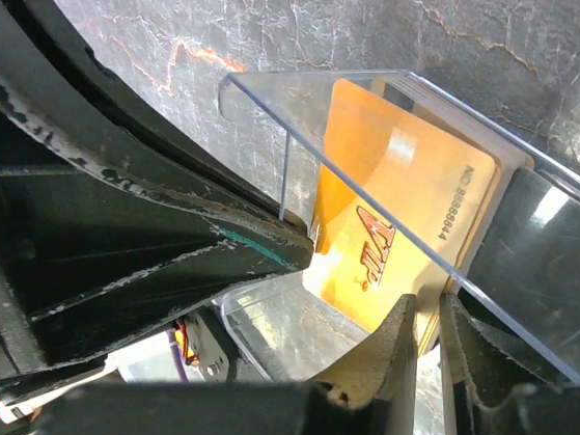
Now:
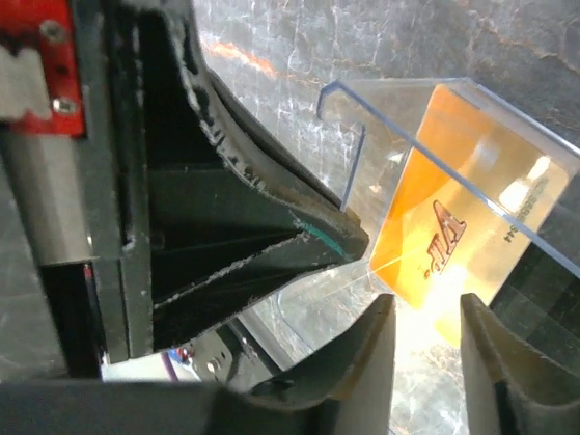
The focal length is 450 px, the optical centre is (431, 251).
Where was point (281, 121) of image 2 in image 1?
[256, 126]
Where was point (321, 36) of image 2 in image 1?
[284, 37]
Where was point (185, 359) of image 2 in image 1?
[190, 362]
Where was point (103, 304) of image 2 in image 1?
out of view
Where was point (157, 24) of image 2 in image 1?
moved
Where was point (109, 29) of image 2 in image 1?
out of view
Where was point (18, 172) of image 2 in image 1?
out of view
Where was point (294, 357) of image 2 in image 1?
[283, 365]
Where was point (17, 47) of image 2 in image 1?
out of view
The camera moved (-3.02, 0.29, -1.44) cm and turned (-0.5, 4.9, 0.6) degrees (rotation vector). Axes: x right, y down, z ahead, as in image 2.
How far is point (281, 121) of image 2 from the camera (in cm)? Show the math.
Match in image 1: (256, 126)
Lens distortion: small
Corrected for the turn = (256, 126) rotated by (0.5, -4.9, -0.6) degrees = (208, 119)
Disparity in x = 208 - 281 = -73 px
Pixels from centre = 208 - 431 = -223 px
Depth = (focal length * move right - pixels from centre * move ahead) / disparity = (450 * (-3.02) - (-223) * (-1.44)) / (-73) = (-1359 - 321.12) / (-73) = -1680.12 / (-73) = 23.0 cm
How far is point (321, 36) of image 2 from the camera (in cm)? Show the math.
Match in image 1: (284, 37)
Lens distortion: small
Corrected for the turn = (284, 37) rotated by (0.5, -4.9, -0.6) degrees = (237, 27)
Disparity in x = 237 - 321 = -84 px
Pixels from centre = 237 - 431 = -194 px
Depth = (focal length * move right - pixels from centre * move ahead) / disparity = (450 * (-3.02) - (-194) * (-1.44)) / (-84) = (-1359 - 279.36) / (-84) = -1638.36 / (-84) = 19.5 cm
